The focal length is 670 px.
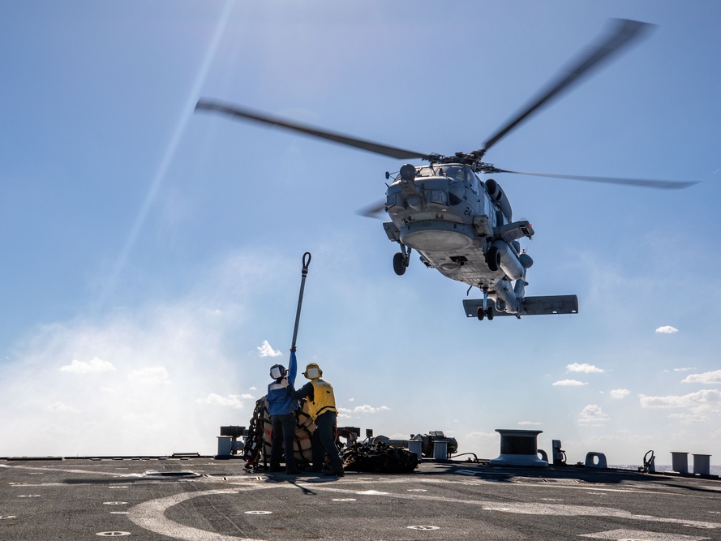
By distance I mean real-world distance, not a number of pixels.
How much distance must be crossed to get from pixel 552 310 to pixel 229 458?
1994 cm

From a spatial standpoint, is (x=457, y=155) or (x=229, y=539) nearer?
(x=229, y=539)

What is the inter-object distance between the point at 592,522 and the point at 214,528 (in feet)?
14.3

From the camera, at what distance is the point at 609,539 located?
654 cm

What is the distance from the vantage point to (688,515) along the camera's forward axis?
29.3ft

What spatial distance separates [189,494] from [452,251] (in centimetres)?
1911

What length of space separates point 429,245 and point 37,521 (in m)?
21.3

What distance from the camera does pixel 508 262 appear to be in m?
30.1

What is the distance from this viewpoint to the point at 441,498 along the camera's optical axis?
1039 cm

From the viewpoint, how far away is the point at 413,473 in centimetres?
1699

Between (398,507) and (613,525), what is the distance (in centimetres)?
278

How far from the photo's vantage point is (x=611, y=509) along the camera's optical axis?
9.31 meters

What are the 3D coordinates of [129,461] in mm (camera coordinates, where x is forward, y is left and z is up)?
(22423, 7800, -6457)

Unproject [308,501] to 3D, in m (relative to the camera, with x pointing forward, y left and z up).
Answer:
(9.51, 0.74, -3.29)

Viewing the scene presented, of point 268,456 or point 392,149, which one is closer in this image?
point 268,456

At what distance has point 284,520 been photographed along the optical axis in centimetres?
764

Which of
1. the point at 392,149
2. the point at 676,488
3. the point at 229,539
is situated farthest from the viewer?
the point at 392,149

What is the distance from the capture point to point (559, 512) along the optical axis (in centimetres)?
886

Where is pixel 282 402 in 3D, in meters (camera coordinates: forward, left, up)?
(15.39, 1.80, -3.05)

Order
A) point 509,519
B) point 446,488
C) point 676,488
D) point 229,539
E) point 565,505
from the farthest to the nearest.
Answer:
point 676,488
point 446,488
point 565,505
point 509,519
point 229,539

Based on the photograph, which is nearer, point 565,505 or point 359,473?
point 565,505

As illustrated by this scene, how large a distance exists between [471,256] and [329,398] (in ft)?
48.4

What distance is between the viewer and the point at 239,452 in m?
27.0
